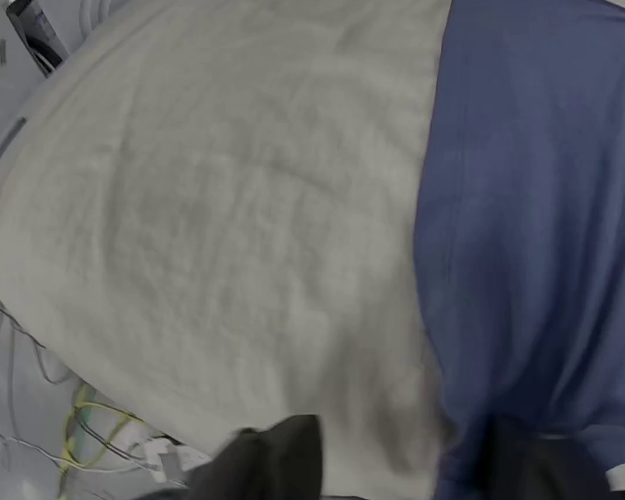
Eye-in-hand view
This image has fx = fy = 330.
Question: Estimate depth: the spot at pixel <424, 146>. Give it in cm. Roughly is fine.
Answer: About 16 cm from the camera.

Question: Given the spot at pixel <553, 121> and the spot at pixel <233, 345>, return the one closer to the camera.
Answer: Pretty sure it's the spot at pixel <233, 345>.

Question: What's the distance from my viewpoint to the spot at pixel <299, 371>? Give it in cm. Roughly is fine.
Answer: Roughly 13 cm.

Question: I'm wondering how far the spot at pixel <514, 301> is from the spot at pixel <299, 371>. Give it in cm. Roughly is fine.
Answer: 11 cm

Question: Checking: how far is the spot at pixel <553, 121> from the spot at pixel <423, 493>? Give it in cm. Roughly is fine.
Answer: It comes to 24 cm.

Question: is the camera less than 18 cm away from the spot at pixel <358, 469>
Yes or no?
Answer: Yes.

